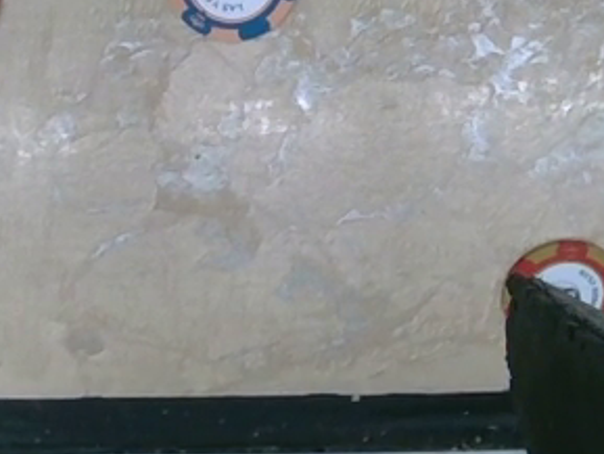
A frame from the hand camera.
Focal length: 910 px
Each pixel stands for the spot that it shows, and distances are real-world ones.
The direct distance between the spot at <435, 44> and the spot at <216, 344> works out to 12.8cm.
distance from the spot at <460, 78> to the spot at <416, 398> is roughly 11.9cm
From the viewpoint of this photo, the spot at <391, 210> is 30.0cm away.
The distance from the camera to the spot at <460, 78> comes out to 28.1cm.
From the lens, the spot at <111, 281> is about 31.0cm away.
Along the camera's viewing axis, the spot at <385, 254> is 30.7cm out.
